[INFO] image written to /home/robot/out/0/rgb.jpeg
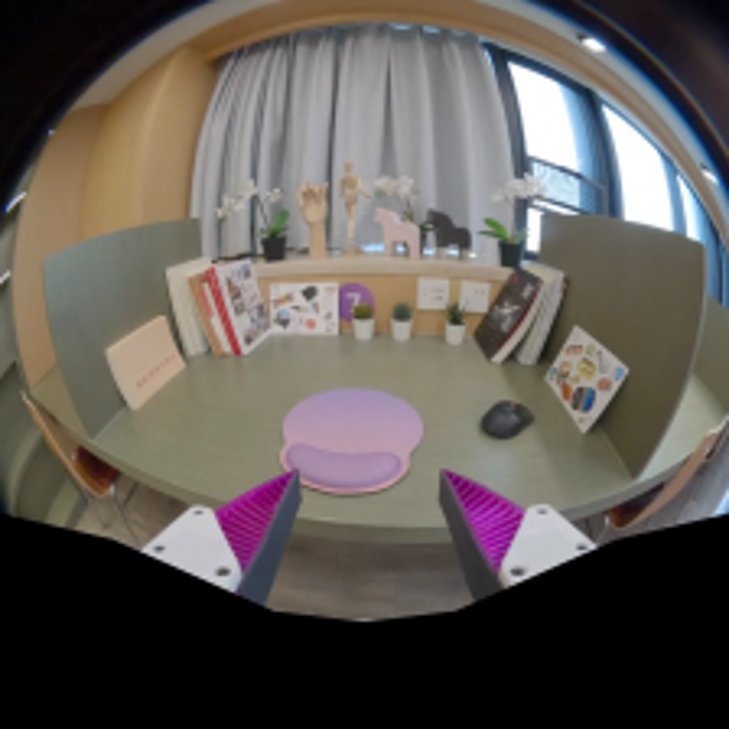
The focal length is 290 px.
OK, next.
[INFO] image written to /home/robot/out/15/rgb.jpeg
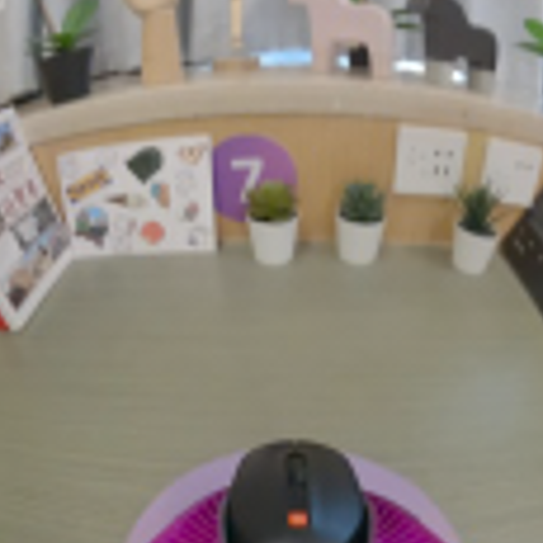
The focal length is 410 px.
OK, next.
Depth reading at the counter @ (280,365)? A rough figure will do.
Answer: Roughly 366 millimetres.
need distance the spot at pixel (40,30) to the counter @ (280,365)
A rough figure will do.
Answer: Roughly 845 millimetres.
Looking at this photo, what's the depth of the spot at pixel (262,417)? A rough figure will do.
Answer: Roughly 318 millimetres.
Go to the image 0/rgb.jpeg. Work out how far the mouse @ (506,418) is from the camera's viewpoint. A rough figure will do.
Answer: Roughly 417 millimetres.
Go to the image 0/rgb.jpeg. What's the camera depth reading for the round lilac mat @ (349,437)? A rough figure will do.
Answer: Roughly 431 millimetres.
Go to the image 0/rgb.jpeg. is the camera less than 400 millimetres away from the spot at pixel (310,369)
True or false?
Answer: False.
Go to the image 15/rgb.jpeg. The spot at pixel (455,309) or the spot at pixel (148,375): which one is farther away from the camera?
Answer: The spot at pixel (455,309).
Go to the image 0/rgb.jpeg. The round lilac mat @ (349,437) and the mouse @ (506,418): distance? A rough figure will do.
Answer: Roughly 254 millimetres.
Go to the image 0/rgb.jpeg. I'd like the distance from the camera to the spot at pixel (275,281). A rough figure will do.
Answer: Roughly 800 millimetres.
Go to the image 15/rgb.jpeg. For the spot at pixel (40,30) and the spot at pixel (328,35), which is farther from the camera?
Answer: The spot at pixel (40,30).
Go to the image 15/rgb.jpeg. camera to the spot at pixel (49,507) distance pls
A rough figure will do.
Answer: Roughly 244 millimetres.
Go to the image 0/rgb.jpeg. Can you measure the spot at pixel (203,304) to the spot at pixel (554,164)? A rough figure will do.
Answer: Roughly 1649 millimetres.
